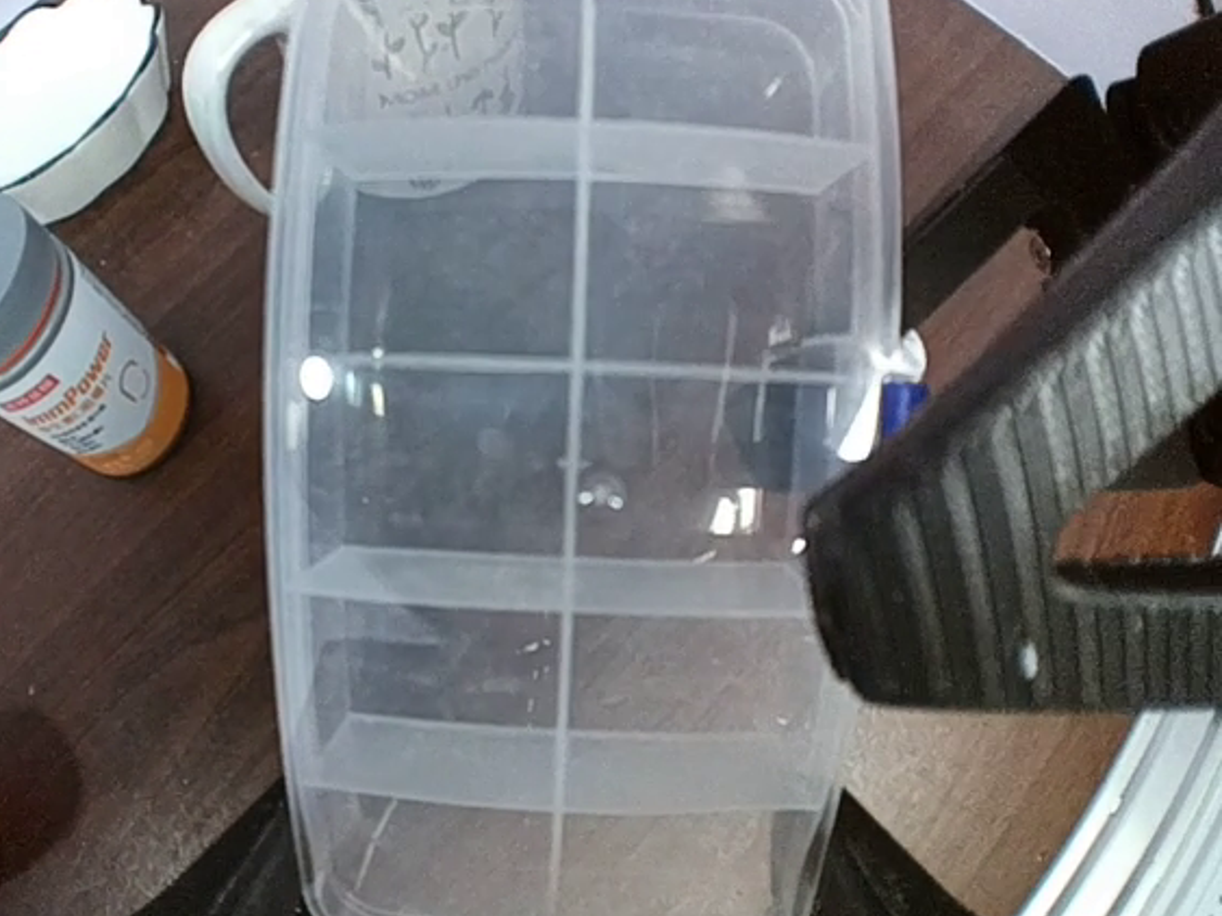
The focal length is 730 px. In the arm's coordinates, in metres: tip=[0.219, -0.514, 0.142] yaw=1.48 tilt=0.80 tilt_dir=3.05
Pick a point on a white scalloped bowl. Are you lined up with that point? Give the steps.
White scalloped bowl: pixel (57, 105)
Where the gripper would land if lowered straight down: (554, 819)
Offset right in the image ≈ -0.252 m
Offset up in the image ≈ 0.275 m
Image right, in the arm's axes = (cos(yaw), sin(yaw)) = (cos(1.48), sin(1.48)) = (0.091, 0.996)
Image up, in the arm's axes = (-sin(yaw), cos(yaw)) = (-0.996, 0.091)
Move = offset right × image right + offset up × image up = -0.252 × (0.091, 0.996) + 0.275 × (-0.996, 0.091) = (-0.297, -0.226) m
New position = tip + move = (0.219, -0.514) + (-0.297, -0.226) = (-0.078, -0.740) m
Distance to move = √((-0.297)² + (-0.226)²) = 0.373 m
Lined up (within 0.02 m)? 0.373 ≥ 0.02, so no
